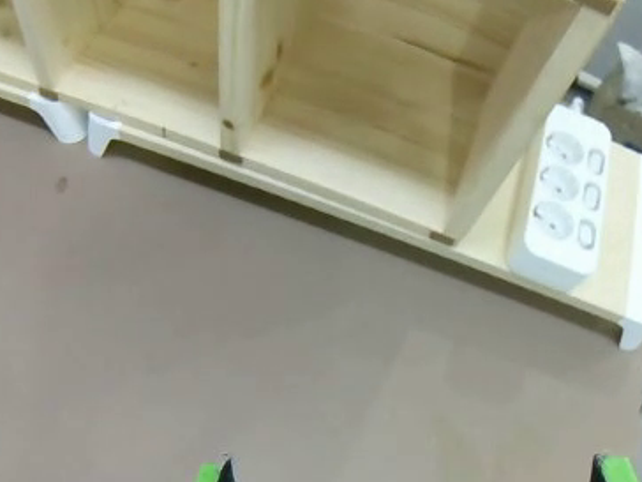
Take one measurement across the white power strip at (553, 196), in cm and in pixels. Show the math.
Real size: about 7.7 cm
Endpoints: (520, 191), (604, 205)
Apparent size = sqrt((604 - 520)^2 + (205 - 191)^2) = 85 px
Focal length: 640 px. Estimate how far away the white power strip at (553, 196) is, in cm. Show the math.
Depth = focal length * real size / apparent size = 640 * 7.7 / 85 = 58.0 cm
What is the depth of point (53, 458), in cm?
44.3
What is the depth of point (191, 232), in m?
0.54
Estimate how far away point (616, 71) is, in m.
1.71
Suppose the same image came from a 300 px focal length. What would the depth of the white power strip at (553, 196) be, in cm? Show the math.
Depth = focal length * real size / apparent size = 300 * 7.7 / 85 = 27.2 cm
